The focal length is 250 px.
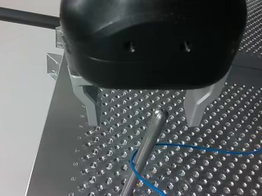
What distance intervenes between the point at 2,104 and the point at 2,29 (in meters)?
0.225

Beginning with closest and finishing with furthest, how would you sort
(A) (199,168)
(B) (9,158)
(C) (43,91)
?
(B) (9,158)
(A) (199,168)
(C) (43,91)

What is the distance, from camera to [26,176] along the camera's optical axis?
0.297 m

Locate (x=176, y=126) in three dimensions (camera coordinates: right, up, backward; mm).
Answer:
(72, -46, -396)

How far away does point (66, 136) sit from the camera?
0.339m

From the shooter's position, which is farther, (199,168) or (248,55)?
(248,55)

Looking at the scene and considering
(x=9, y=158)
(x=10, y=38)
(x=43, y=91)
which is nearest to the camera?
(x=9, y=158)

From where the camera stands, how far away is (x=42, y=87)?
412 mm

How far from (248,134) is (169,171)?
0.557 ft

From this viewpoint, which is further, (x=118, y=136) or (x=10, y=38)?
(x=10, y=38)

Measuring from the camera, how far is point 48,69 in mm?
472

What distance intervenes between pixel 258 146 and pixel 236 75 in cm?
18.3

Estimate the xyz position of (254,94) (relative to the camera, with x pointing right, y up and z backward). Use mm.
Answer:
(246, 7, -503)

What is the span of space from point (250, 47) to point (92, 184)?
542 mm

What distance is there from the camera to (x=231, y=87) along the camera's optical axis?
1.646 feet

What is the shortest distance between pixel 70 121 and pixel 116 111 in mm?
73

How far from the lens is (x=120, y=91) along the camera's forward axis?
0.426 metres

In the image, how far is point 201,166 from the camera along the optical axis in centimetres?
35.3

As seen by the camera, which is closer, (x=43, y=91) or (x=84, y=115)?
(x=84, y=115)

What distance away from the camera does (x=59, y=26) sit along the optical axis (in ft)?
1.928

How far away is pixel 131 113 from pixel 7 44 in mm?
283

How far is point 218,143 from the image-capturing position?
390mm

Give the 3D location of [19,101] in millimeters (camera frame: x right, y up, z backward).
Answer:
(-171, -4, -380)
